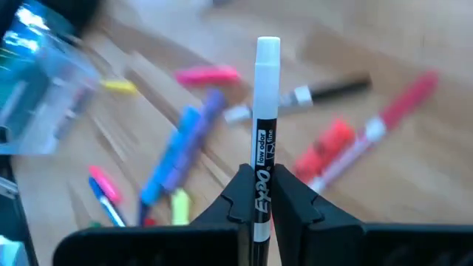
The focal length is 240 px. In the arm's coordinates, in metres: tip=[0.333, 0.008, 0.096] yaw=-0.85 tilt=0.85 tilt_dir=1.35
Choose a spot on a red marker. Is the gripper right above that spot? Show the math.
Red marker: pixel (381, 124)
Where the gripper would land: (325, 187)
Gap right in the image ≈ 0.045 m
Gap up in the image ≈ 0.044 m
Image right, in the arm's axes = (cos(yaw), sin(yaw)) = (cos(-0.85), sin(-0.85)) = (0.660, -0.751)
Image up, in the arm's axes = (-sin(yaw), cos(yaw)) = (0.751, 0.660)
Move = gap right * image right + gap up * image up = 0.045 * (0.660, -0.751) + 0.044 * (0.751, 0.660) = (0.063, -0.005) m
New position = tip + move = (0.333, 0.008) + (0.063, -0.005) = (0.396, 0.003) m
Distance to move = sqrt(0.063^2 + (-0.005)^2) = 0.063 m
Lined up (within 0.02 m)? 0.063 >= 0.02, so no
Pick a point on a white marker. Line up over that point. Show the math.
White marker: pixel (264, 97)
Where the gripper would land: (325, 187)
Gap right in the image ≈ 0.014 m, ignoring height (the point only appears left of the landing spot because of the viewpoint)
Gap up in the image ≈ 0.025 m
Image right, in the arm's axes = (cos(yaw), sin(yaw)) = (cos(-0.85), sin(-0.85)) = (0.660, -0.751)
Image up, in the arm's axes = (-sin(yaw), cos(yaw)) = (0.751, 0.660)
Move = gap right * image right + gap up * image up = 0.014 * (0.660, -0.751) + 0.025 * (0.751, 0.660) = (0.028, 0.006) m
New position = tip + move = (0.333, 0.008) + (0.028, 0.006) = (0.361, 0.014) m
Distance to move = sqrt(0.028^2 + 0.006^2) = 0.029 m
Lined up before the move (within 0.02 m)? 0.029 >= 0.02, so no
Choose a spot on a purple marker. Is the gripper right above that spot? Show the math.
Purple marker: pixel (216, 103)
Where the gripper would land: (325, 187)
Gap right in the image ≈ -0.099 m
Gap up in the image ≈ 0.088 m
Image right, in the arm's axes = (cos(yaw), sin(yaw)) = (cos(-0.85), sin(-0.85)) = (0.660, -0.751)
Image up, in the arm's axes = (-sin(yaw), cos(yaw)) = (0.751, 0.660)
Move = gap right * image right + gap up * image up = -0.099 * (0.660, -0.751) + 0.088 * (0.751, 0.660) = (0.001, 0.132) m
New position = tip + move = (0.333, 0.008) + (0.001, 0.132) = (0.334, 0.140) m
Distance to move = sqrt(0.001^2 + 0.132^2) = 0.132 m
Lined up (within 0.02 m)? 0.132 >= 0.02, so no
